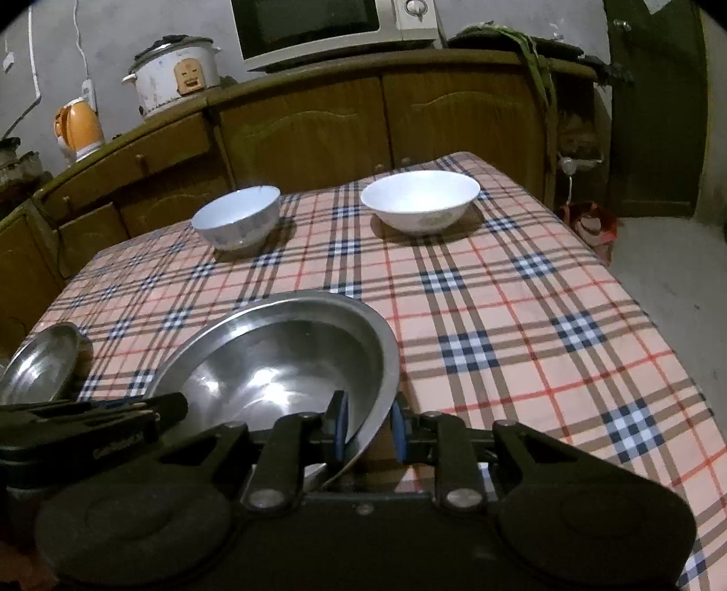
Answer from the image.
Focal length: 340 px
Please report the distance between the lens and the surface at (375, 277). Reply in plain English.
Approximately 34 cm.
What's the range from the camera to the surface at (434, 49)? Reply in plain English.
I'd estimate 52 cm.
From where this photo was taken, how far away is the surface at (464, 62)? Reply in plain English.
Roughly 52 cm.
How much distance separates the camera from the surface at (193, 326)? Reply in plain English.
I'd say 33 cm.
Which of the two, the surface at (526, 195) or the surface at (126, 257), is further from the camera? Reply in plain English.
My answer is the surface at (126, 257).
Give me the depth of the surface at (613, 150). Reply in plain English.
The depth is 102 cm.
How far do you reckon the surface at (193, 326) is from the surface at (526, 195)? Reply in plain English.
~48 cm
In the actual world, the surface at (375, 277) is how far from the surface at (434, 49)? Reply in plain English.
Around 55 cm.
